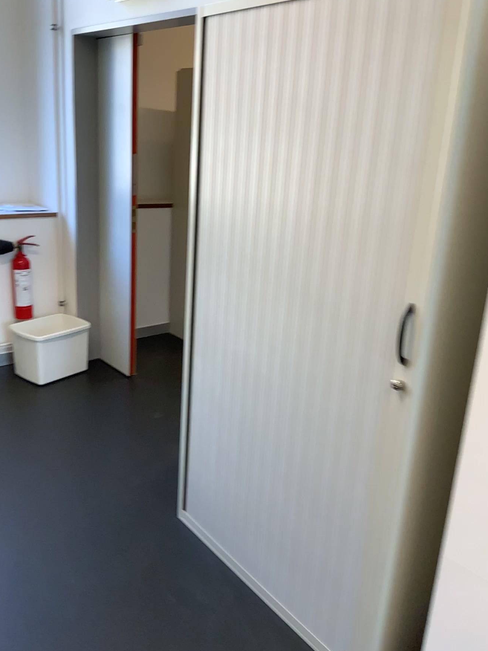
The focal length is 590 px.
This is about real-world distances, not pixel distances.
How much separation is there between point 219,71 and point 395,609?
166cm

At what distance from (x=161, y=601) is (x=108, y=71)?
110 inches

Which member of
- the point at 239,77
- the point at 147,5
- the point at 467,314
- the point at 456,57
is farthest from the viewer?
the point at 147,5

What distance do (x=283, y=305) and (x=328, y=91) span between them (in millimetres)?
599

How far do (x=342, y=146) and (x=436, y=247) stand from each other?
359mm

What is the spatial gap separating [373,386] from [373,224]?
16.1 inches

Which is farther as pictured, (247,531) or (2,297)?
(2,297)

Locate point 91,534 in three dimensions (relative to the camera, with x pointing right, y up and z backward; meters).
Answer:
(-0.59, -0.80, -2.30)

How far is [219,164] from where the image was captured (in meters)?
1.91

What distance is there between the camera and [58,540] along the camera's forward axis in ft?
7.41

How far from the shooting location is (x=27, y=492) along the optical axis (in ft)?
8.27

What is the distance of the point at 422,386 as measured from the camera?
1.46 metres

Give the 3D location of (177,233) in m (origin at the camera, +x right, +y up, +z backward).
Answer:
(-0.50, 0.69, -4.43)

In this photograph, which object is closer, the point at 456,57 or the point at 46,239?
the point at 456,57

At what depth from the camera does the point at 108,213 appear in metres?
3.59

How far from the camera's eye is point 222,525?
2186 mm

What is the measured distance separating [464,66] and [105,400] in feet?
8.90

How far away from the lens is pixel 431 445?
61.6 inches

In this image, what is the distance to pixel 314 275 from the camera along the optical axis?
1626 millimetres

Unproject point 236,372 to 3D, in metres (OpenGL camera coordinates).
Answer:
(-0.03, -0.16, -1.98)

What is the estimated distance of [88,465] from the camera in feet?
9.04

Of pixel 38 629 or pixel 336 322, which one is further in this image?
pixel 38 629

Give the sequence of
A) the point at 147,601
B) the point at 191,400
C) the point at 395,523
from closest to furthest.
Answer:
the point at 395,523, the point at 147,601, the point at 191,400
